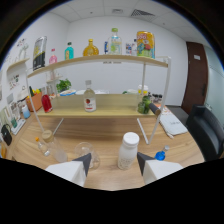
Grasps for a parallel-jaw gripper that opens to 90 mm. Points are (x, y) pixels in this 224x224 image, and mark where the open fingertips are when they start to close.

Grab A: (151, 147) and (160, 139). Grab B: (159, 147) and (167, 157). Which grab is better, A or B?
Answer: B

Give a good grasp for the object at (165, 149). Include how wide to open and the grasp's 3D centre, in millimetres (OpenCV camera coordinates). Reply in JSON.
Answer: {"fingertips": [[159, 149], [167, 155]], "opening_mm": 37, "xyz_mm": [170, 133, 230]}

